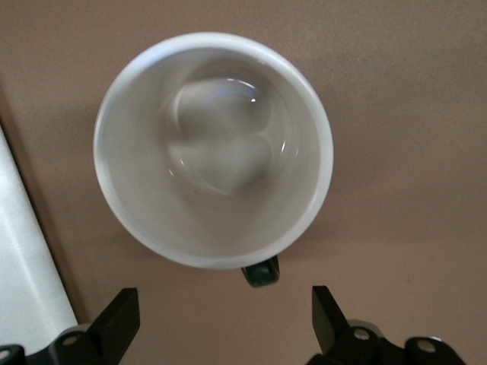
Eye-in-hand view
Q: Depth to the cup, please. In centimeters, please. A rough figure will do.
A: 20 centimeters
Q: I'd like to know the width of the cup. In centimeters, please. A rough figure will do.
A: 10 centimeters
